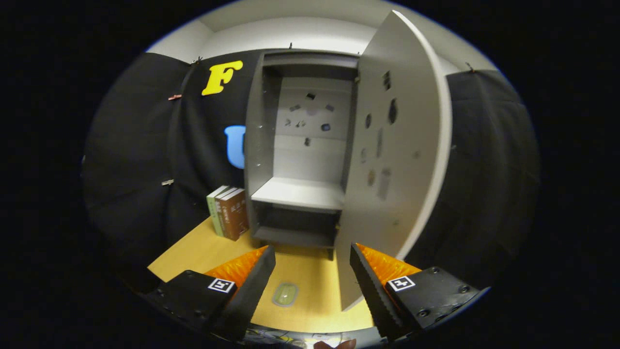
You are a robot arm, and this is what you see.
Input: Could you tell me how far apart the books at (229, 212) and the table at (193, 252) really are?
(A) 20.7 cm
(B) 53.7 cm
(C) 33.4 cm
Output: C
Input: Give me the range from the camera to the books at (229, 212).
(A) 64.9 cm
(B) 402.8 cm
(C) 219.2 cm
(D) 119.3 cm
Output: A
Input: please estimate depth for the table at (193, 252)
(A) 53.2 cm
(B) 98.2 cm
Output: A
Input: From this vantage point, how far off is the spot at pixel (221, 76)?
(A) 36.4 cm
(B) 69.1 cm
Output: B
